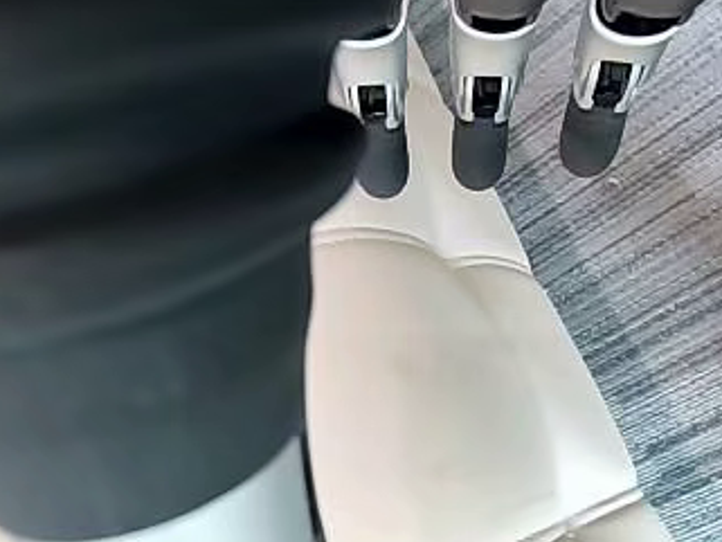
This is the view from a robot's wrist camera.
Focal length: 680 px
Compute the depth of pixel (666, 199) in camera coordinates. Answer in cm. about 57.2 cm
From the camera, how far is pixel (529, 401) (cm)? about 43.4 cm
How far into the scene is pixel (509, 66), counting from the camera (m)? about 0.153 m
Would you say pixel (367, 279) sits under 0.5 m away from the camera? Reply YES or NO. YES
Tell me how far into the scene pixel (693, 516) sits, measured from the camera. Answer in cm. about 56.3 cm
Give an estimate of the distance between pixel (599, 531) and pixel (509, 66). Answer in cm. about 34.3 cm
